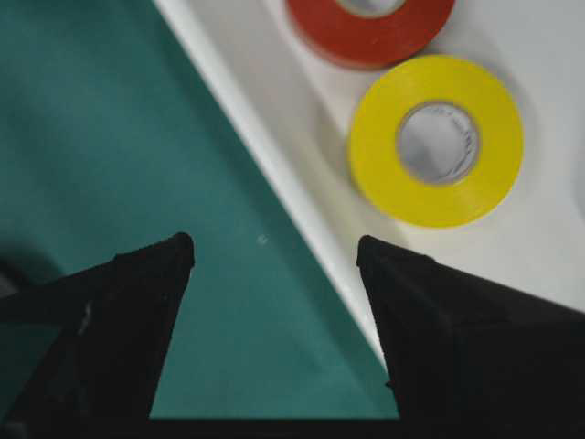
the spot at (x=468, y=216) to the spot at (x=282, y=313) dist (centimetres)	9
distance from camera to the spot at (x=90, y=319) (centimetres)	9
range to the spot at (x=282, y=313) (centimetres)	27
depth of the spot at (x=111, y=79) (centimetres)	26
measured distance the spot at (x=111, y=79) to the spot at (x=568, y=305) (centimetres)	23
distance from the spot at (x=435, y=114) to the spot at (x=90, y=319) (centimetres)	21
